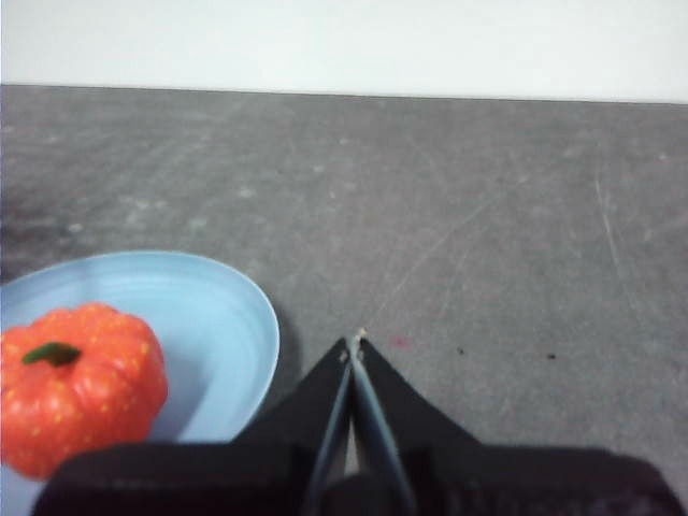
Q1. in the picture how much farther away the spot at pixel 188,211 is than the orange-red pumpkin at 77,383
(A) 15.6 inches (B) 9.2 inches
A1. B

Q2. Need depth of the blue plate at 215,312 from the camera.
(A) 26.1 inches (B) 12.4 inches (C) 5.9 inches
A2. B

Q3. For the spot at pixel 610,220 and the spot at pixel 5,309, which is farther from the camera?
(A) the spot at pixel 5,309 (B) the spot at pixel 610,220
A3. B

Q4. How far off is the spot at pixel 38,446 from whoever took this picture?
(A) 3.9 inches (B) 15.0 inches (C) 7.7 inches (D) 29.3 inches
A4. C

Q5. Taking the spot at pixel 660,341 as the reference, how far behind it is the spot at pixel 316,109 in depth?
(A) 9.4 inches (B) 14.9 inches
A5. B

